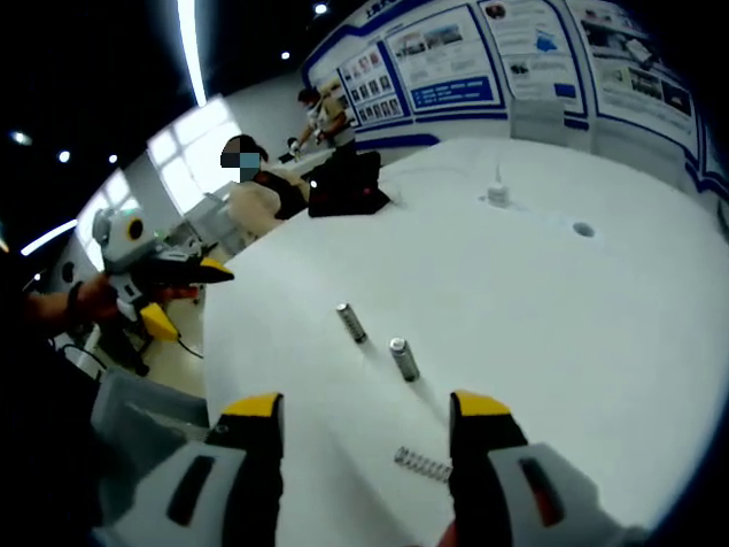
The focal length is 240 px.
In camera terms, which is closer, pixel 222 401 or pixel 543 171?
pixel 222 401

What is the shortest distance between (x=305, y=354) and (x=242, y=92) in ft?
15.696

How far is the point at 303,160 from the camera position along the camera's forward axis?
206.6 centimetres

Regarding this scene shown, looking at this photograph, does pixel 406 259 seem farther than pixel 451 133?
No

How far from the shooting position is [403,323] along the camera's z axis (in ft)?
0.869

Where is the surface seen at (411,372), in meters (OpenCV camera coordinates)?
(0.041, 0.088, 0.197)

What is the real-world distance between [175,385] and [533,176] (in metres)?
2.601

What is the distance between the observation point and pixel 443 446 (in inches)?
5.85

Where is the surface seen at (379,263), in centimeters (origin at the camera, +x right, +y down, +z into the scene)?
(2.3, -1.5, 36.9)

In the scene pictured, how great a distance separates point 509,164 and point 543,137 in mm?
1218

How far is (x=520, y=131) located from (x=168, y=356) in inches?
149.06

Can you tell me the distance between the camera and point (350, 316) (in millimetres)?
239

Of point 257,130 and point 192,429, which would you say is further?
point 257,130

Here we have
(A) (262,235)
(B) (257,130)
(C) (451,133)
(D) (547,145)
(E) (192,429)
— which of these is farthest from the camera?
(B) (257,130)

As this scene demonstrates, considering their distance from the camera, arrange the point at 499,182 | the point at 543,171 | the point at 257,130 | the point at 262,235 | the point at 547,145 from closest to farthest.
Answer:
the point at 499,182 < the point at 543,171 < the point at 547,145 < the point at 262,235 < the point at 257,130

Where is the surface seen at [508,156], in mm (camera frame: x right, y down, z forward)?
(432, -359, 576)

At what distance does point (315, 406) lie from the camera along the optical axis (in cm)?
21.7

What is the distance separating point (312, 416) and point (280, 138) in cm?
461.1

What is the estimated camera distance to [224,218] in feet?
3.399

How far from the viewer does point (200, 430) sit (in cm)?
22.5

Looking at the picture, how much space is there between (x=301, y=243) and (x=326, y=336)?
30.3cm

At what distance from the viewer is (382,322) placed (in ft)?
0.907

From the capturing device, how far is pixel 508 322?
214 mm
